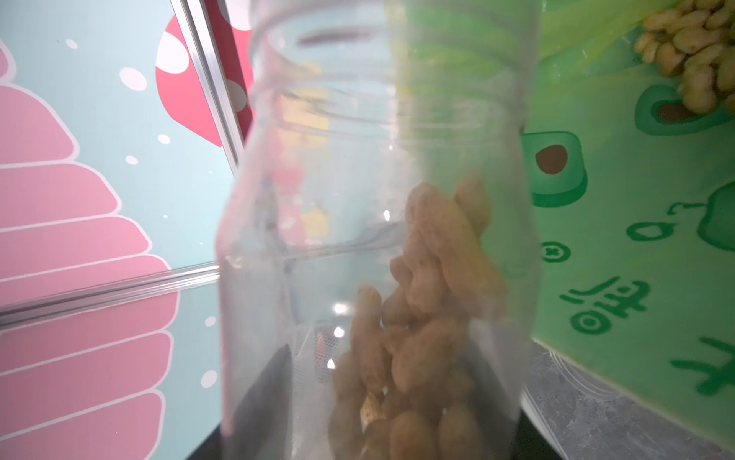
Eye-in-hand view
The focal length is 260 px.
Is the surface at (x=131, y=117) further back in the scene than the surface at (x=614, y=152)?
A: Yes B: No

A

What's the distance to the surface at (x=280, y=394) from the camera position?
A: 0.082 metres B: 0.059 metres C: 0.030 metres D: 0.042 metres

A

By what amount is the surface at (x=204, y=327) deeper than the surface at (x=150, y=419)?
A: 0.102 metres B: 0.070 metres

A

